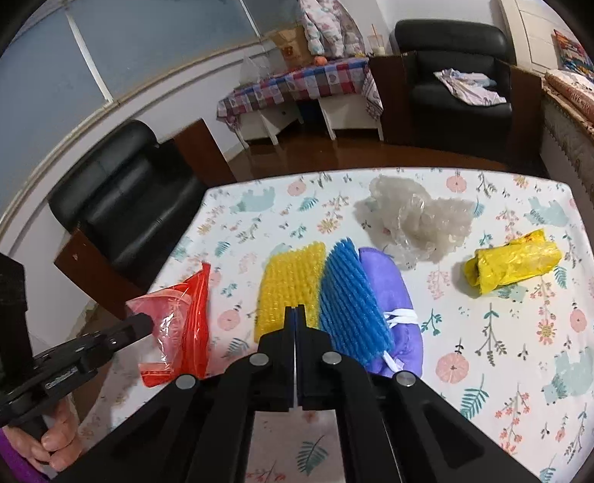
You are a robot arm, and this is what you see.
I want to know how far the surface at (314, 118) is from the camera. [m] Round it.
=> 1.86 meters
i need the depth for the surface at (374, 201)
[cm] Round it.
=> 23 centimeters
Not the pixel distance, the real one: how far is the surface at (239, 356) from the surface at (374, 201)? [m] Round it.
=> 0.19 meters
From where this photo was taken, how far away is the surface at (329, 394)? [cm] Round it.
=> 7 centimeters
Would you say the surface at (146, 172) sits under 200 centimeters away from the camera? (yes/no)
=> yes
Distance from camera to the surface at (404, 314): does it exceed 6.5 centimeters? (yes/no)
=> yes
